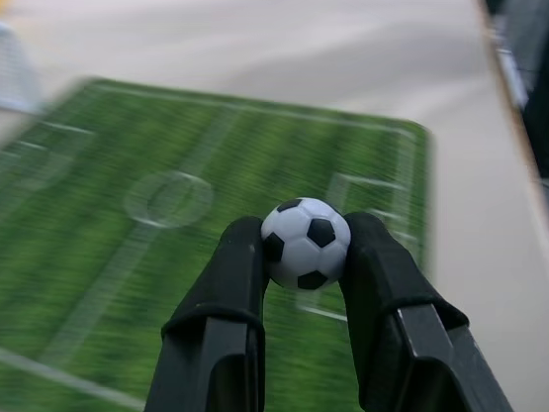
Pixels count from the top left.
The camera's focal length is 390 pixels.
(1) I'd like to know which is nearer the camera: the spot at pixel 103,137 or the spot at pixel 454,251.
Solution: the spot at pixel 454,251
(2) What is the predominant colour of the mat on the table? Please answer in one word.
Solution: Green
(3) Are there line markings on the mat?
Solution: Yes, there are line markings on the mat.
(4) So how far away from us is the tiny black-and-white soccer ball at 303,242 in this picture?
Solution: about 8.4 cm
(5) Is the spot at pixel 360,341 or the spot at pixel 240,151 the nearer one?
Solution: the spot at pixel 360,341
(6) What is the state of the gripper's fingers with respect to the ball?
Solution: Closed around the ball
(7) What is the distance between the camera and the spot at pixel 101,179?
Solution: about 20.1 cm
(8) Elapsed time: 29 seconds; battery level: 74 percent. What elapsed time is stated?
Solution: The stated elapsed time is 29 seconds.
